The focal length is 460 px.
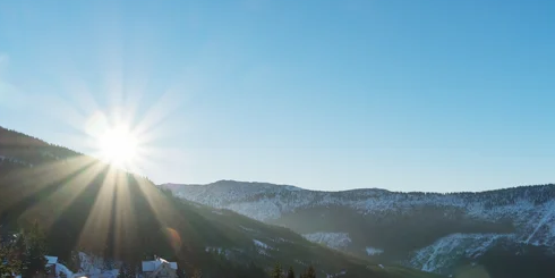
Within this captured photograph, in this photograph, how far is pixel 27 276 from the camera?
7808cm

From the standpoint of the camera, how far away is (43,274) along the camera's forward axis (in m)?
76.2

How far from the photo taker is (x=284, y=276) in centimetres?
6926

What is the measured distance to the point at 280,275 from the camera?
6566cm
